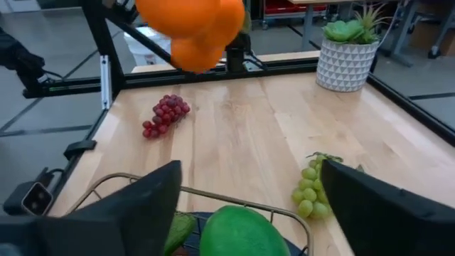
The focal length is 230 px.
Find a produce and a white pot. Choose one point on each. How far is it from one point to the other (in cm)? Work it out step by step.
Produce: at (240, 234), depth: about 17.3 cm
White pot: at (345, 62), depth: about 56.6 cm
Difference across the image: about 37.1 cm
Depth difference = 56.6 - 17.3 = 39.3 cm
Distance = sqrt(difference across the image^2 + depth difference^2) = sqrt(37.1^2 + 39.3^2) = 54.0 cm
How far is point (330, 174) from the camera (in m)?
0.10
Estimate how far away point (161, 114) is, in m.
0.50
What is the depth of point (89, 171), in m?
0.43
